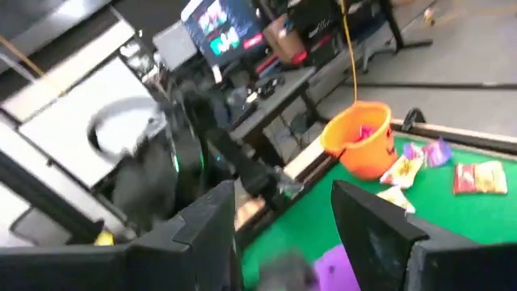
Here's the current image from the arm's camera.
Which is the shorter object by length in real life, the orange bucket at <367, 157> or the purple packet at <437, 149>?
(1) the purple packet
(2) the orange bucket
(1) the purple packet
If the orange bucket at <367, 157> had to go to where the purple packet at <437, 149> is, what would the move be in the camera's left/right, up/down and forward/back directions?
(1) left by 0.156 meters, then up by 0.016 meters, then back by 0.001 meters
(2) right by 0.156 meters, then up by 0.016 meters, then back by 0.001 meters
(2) right by 0.156 meters, then up by 0.016 meters, then back by 0.001 meters
